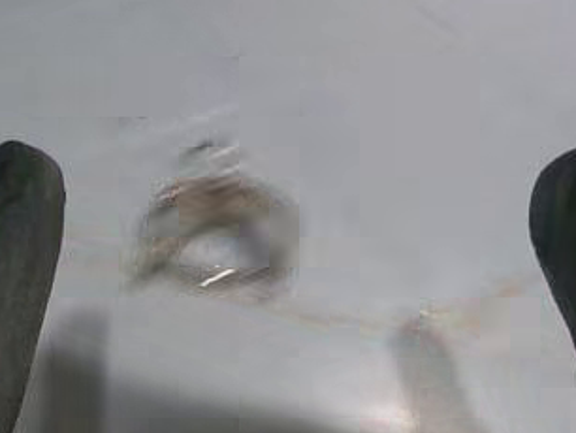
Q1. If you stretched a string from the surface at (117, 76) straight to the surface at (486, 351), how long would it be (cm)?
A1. approx. 16.8 centimeters

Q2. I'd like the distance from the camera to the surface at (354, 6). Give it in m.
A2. approx. 0.364 meters

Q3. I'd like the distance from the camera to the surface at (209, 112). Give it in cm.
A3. approx. 26.4 centimeters

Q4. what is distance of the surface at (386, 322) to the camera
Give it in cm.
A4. approx. 18.7 centimeters

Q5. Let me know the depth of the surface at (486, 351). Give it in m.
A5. approx. 0.182 meters

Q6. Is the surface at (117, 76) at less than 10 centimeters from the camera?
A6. no

